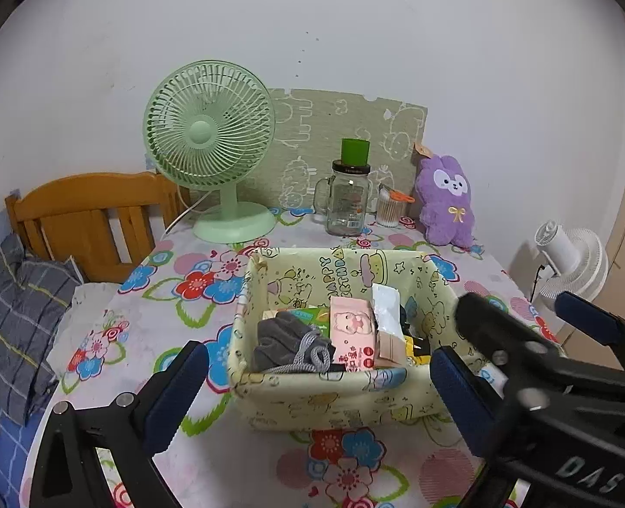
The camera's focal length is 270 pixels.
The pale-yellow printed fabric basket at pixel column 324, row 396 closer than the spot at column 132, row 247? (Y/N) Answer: Y
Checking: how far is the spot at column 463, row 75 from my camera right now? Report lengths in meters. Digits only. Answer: 0.452
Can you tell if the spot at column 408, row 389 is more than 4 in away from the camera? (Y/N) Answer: Y
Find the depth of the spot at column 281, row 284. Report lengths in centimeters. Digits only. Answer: 28.3
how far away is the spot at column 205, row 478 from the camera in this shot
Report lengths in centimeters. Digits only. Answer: 14.6
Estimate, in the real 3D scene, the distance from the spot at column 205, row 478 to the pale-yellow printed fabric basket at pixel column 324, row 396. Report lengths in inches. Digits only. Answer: 5.3
